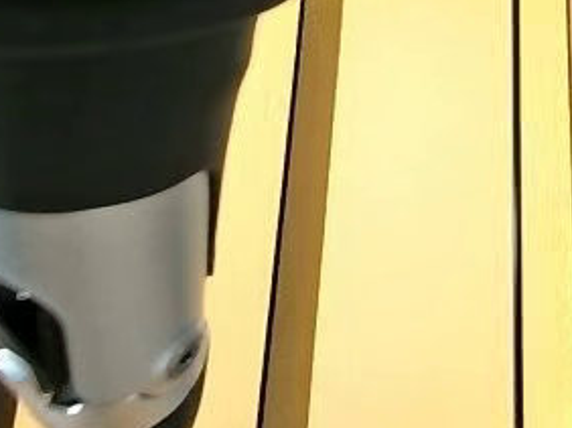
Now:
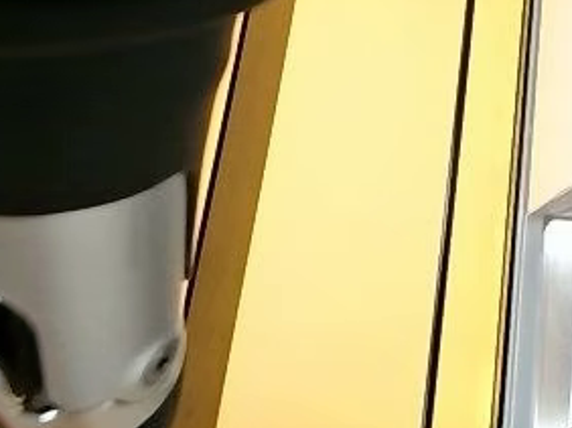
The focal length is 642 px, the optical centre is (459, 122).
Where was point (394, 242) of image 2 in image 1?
[463, 274]
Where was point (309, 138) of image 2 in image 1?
[368, 177]
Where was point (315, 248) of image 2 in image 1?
[385, 287]
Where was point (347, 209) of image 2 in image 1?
[413, 245]
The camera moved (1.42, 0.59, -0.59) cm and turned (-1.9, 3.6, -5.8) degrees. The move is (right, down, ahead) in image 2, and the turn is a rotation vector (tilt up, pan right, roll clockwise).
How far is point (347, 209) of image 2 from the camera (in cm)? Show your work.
In image 1: (413, 245)
Lens distortion: small
With the camera's turn undone = (413, 245) rotated by (1.9, -3.6, 5.8) degrees = (361, 217)
Disparity in x = 361 − 347 = 14 px
Pixels from centre = 361 − 459 = -98 px
Depth = (focal length × move right − pixels from centre × move ahead) / disparity = (642 × 1.42 − (-98) × (-0.59)) / 14 = (911.64 − 57.82) / 14 = 853.82 / 14 = 61.0 cm
